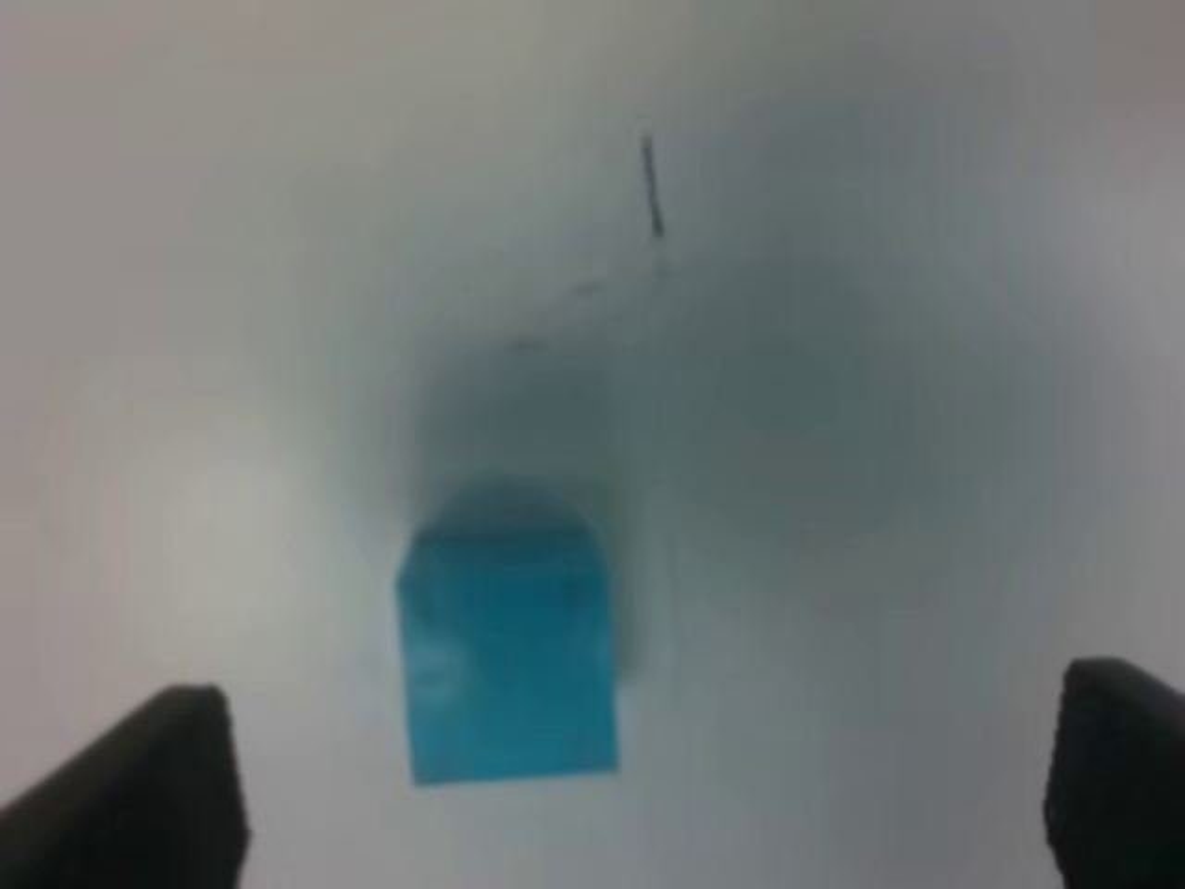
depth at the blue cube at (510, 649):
0.213 m.
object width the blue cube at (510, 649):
0.039 m.
